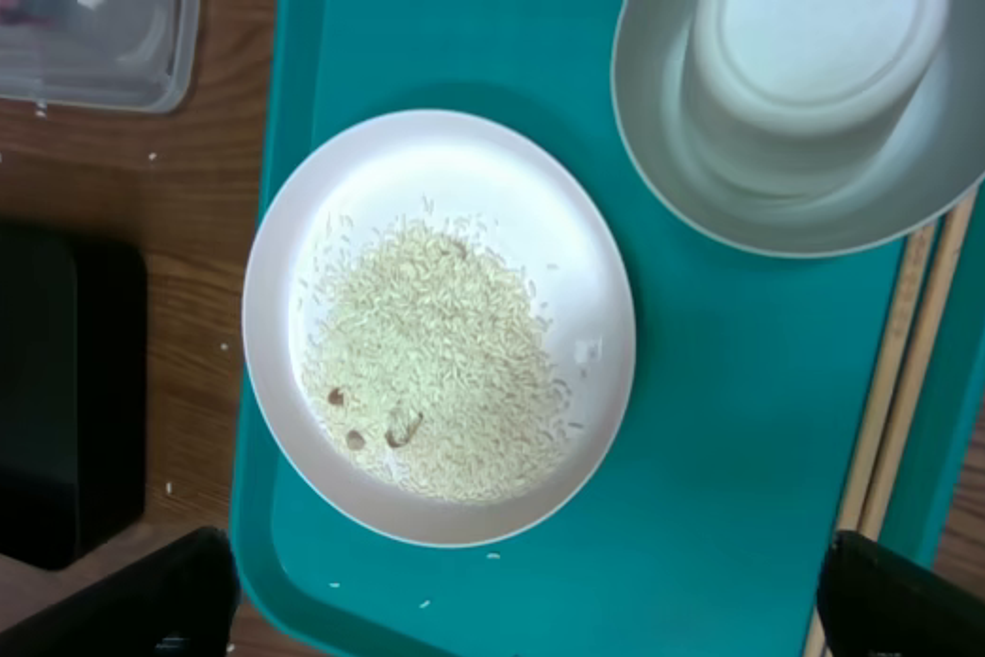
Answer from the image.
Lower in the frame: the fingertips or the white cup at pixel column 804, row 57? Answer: the fingertips
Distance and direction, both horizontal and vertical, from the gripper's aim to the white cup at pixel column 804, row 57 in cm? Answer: 6.8 right; 7.2 up
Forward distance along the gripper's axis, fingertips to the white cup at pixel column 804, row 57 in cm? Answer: 9.4
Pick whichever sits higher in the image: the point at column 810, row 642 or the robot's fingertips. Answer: the robot's fingertips
